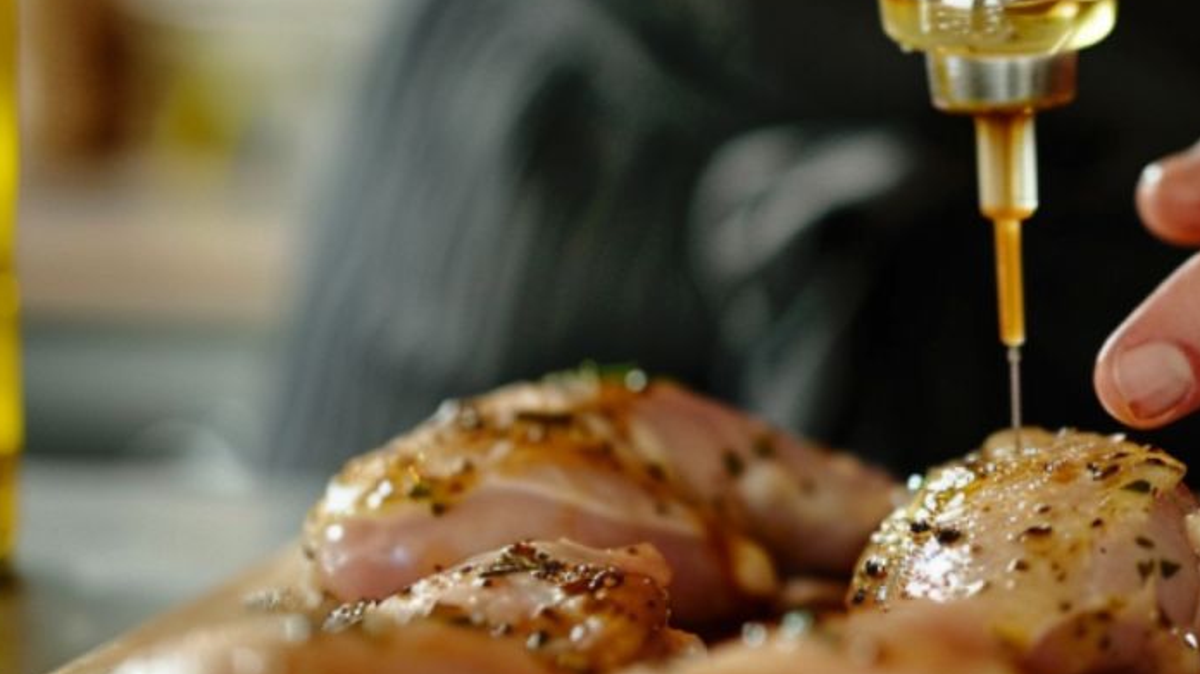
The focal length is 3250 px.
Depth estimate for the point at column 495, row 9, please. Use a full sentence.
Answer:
The camera is 0.970 m from the point at column 495, row 9.
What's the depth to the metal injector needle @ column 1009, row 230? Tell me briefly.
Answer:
It's about 0.665 m away.
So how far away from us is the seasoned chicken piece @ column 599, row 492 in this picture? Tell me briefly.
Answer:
The depth is 0.663 m.
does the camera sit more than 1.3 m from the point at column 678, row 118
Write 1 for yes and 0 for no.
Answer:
0
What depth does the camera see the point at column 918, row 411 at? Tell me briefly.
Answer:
Looks like 0.900 m.
